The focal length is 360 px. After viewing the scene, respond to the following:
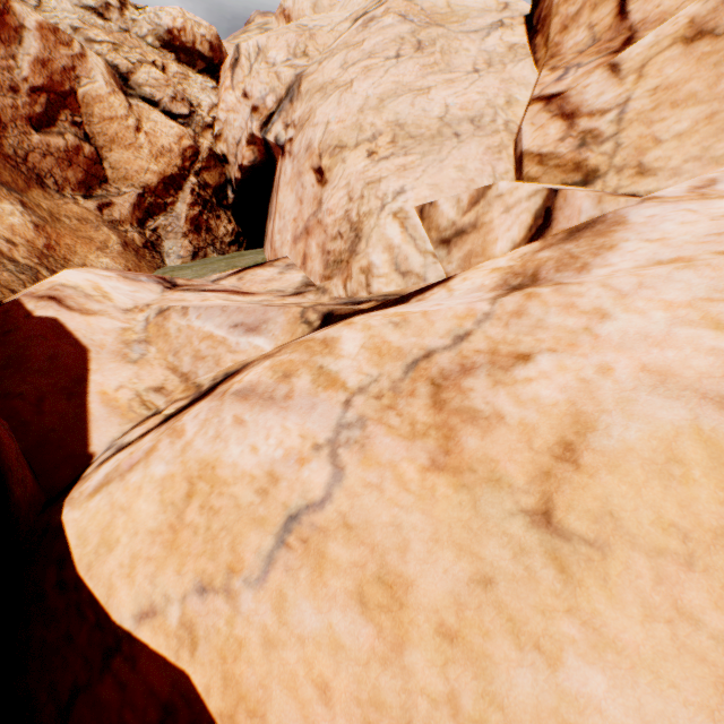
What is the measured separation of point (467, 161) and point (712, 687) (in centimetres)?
869

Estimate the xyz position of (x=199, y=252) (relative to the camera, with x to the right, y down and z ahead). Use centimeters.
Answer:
(-778, -523, 1734)

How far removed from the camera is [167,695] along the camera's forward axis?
2.83 m

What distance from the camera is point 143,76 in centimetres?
1465

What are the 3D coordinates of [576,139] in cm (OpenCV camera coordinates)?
(396, -411, 669)

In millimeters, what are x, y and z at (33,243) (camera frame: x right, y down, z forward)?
(-9539, -3431, 10508)

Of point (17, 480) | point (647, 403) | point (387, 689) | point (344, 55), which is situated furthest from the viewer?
point (344, 55)

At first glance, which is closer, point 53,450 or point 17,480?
point 17,480

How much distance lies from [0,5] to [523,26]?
15.3 metres

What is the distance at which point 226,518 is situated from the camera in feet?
11.1

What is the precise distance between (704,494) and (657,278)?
182 centimetres

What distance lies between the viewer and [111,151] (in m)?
13.8

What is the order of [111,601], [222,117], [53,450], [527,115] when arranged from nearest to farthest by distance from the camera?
[111,601] < [53,450] < [527,115] < [222,117]

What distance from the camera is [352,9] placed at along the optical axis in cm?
1770

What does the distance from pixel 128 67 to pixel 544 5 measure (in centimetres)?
1507

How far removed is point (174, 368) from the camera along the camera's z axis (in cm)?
689

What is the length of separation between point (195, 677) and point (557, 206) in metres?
6.87

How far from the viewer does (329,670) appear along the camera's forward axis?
8.33 ft

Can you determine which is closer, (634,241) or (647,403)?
(647,403)

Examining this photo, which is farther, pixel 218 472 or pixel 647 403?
pixel 218 472

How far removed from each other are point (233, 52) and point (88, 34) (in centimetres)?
529

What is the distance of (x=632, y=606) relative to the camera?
2.19 m

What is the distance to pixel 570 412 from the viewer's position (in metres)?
2.85
